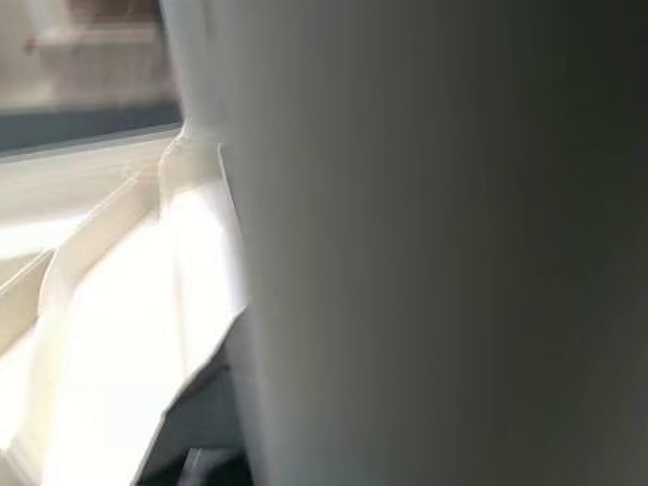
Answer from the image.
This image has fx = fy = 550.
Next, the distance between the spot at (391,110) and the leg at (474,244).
1.4 cm.
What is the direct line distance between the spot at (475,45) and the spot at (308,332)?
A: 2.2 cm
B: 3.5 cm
B
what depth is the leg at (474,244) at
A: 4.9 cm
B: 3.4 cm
A
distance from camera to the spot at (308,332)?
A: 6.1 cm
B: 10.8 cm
A
